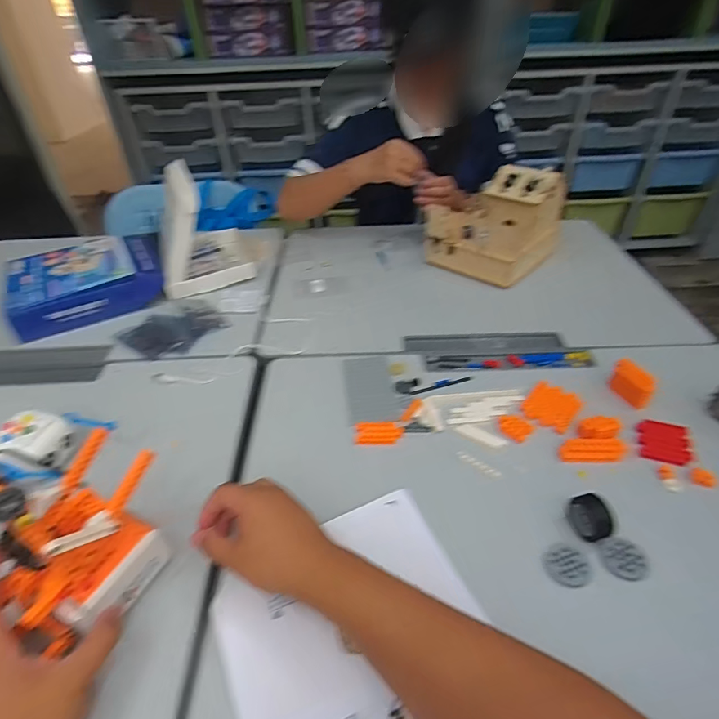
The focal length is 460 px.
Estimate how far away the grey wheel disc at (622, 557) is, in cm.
41.7
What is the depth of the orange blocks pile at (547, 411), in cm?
57.6
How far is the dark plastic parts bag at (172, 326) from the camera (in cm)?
74.2
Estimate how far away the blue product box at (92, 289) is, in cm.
82.5
